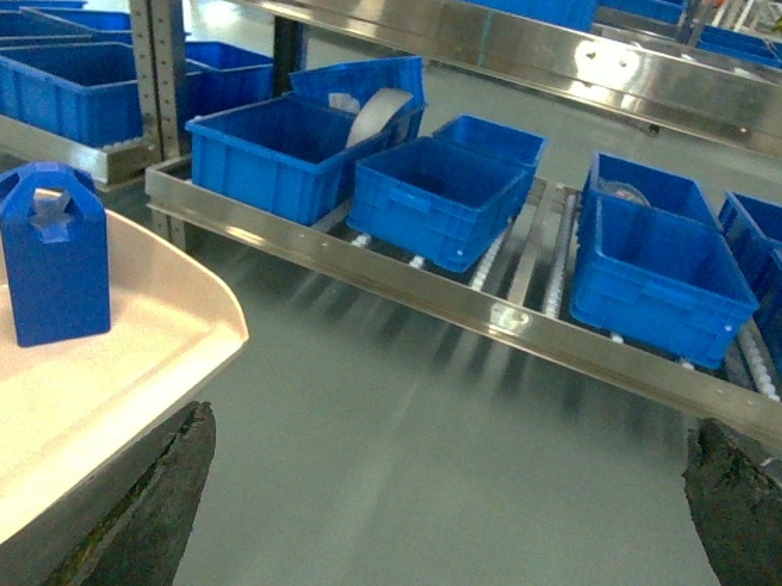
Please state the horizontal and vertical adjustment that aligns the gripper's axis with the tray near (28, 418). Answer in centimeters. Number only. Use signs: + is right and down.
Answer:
-17.9, 12.3
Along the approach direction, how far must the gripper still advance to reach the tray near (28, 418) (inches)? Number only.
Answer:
4.3
